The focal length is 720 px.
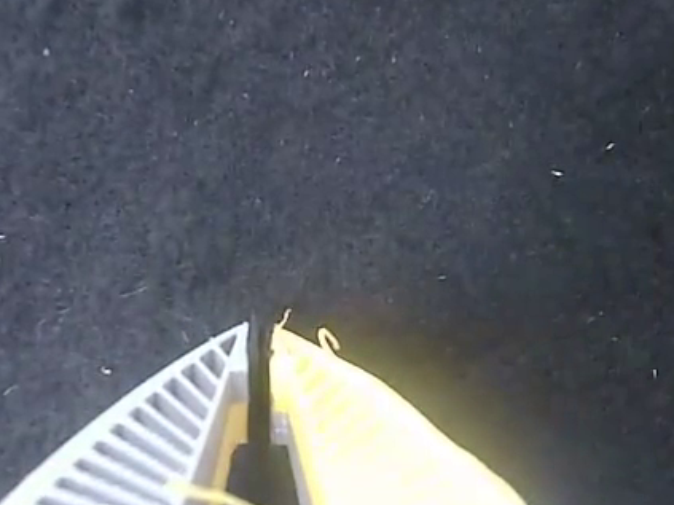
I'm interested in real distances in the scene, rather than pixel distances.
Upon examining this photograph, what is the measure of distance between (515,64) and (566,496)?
84 mm

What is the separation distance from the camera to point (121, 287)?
136mm

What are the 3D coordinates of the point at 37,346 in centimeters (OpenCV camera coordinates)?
(-5.6, 1.7, 13.5)

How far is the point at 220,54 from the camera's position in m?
0.139

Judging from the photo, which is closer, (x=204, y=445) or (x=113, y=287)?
(x=204, y=445)

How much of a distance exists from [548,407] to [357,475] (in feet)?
0.194

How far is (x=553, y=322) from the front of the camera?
5.54 inches

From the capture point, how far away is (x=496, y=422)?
0.457 feet

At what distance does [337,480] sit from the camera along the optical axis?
94 mm

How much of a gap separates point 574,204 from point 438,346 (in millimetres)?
38

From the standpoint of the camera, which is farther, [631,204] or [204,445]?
[631,204]

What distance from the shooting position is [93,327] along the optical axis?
0.136m

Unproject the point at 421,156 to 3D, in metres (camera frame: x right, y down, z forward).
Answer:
(0.016, -0.019, 0.141)

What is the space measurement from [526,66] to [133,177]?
0.080m

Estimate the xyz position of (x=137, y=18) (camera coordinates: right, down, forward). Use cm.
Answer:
(-3.8, -4.5, 13.9)

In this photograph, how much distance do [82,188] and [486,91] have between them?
0.264 feet

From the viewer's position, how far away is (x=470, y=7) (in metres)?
0.143

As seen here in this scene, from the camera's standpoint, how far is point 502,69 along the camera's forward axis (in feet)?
0.467

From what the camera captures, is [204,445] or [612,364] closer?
[204,445]

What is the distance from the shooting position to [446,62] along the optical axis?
5.59 inches

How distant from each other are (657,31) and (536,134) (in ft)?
0.106
